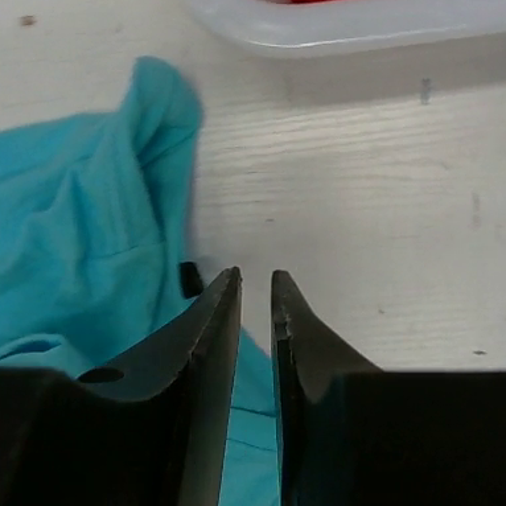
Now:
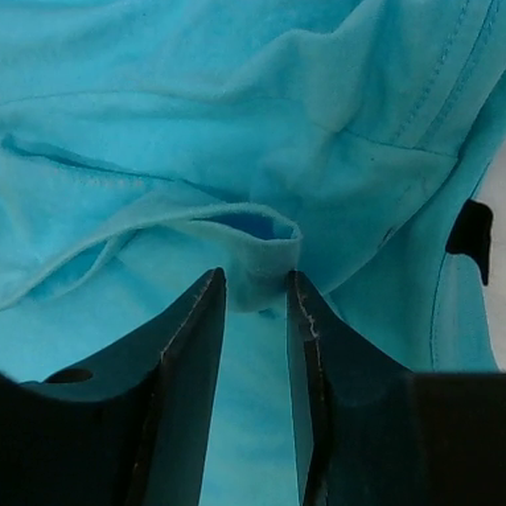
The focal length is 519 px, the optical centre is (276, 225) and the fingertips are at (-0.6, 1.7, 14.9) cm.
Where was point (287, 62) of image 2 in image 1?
[34, 233]
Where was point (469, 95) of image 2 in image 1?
[136, 209]
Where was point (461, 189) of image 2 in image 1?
[177, 257]
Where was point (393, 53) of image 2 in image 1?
[94, 204]
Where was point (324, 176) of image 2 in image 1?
[90, 289]
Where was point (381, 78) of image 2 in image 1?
[91, 221]
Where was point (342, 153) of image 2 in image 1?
[93, 271]
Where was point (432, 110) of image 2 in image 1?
[121, 224]
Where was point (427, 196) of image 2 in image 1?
[159, 271]
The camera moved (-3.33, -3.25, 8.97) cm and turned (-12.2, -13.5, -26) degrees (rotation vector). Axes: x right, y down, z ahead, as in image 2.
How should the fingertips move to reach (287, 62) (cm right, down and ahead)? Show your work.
Match in image 1: (34, 233)
Lens distortion: small
With the camera's turn undone = (34, 233) rotated by (12.2, 13.5, 26) degrees = (205, 50)
Disparity in x = 205 - 287 = -82 px
Pixels from centre = 205 - 276 = -71 px
Depth = (focal length * move right - pixels from centre * move ahead) / disparity = (519 * (-3.33) - (-71) * 8.97) / (-82) = (-1728.27 - (-636.87)) / (-82) = -1091.4 / (-82) = 13.3 cm
Right of the camera = (x - centre x) * depth / focal length = (287 - 276) * 13.3 / 519 = 0.3 cm
Down from the camera = (y - centre y) * depth / focal length = (62 - 225) * 13.3 / 519 = -4.2 cm
From the fingertips = (right, down, depth) - fingertips = (0.3, -4.2, 13.3) - (-0.6, 1.7, 14.9) = (0.9, -5.9, -1.6) cm
If I closed now, would that point be between the fingertips? no
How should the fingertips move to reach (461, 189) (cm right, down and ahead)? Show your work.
Match in image 1: (177, 257)
Lens distortion: small
With the camera's turn undone = (177, 257) rotated by (12.2, 13.5, 26) degrees = (317, 130)
Disparity in x = 317 - 461 = -144 px
Pixels from centre = 317 - 276 = 41 px
Depth = (focal length * move right - pixels from centre * move ahead) / disparity = (519 * (-3.33) - 41 * 8.97) / (-144) = (-1728.27 - 367.77) / (-144) = -2096.04 / (-144) = 14.6 cm
Right of the camera = (x - centre x) * depth / focal length = (461 - 276) * 14.6 / 519 = 5.2 cm
Down from the camera = (y - centre y) * depth / focal length = (189 - 225) * 14.6 / 519 = -1.0 cm
From the fingertips = (right, down, depth) - fingertips = (5.2, -1.0, 14.6) - (-0.6, 1.7, 14.9) = (5.8, -2.7, -0.3) cm
If I closed now, would that point be between the fingertips? no
